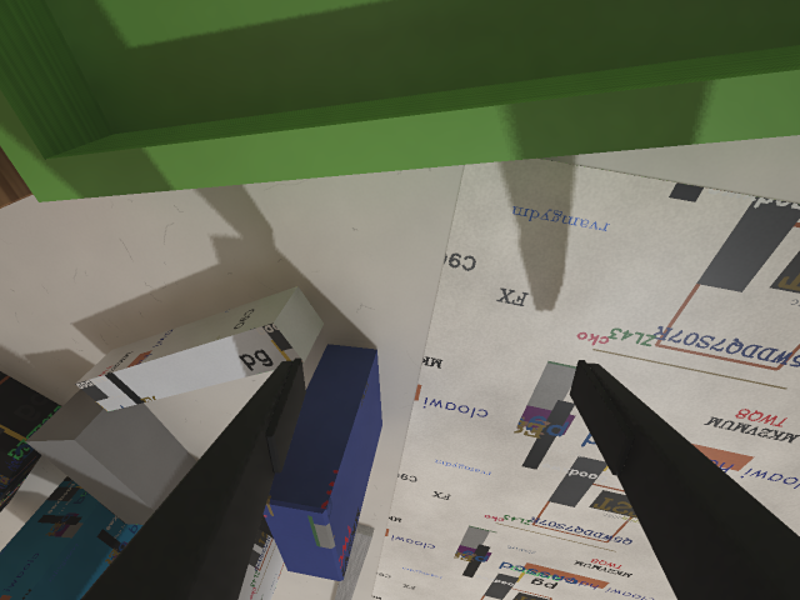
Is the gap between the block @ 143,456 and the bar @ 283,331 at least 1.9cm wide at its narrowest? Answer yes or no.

no

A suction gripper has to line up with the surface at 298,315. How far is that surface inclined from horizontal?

90°

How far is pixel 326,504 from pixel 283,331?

4.6cm

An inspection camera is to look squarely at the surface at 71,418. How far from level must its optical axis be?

0°

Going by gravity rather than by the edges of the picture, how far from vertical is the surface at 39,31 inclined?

0°

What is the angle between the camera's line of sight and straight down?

38°

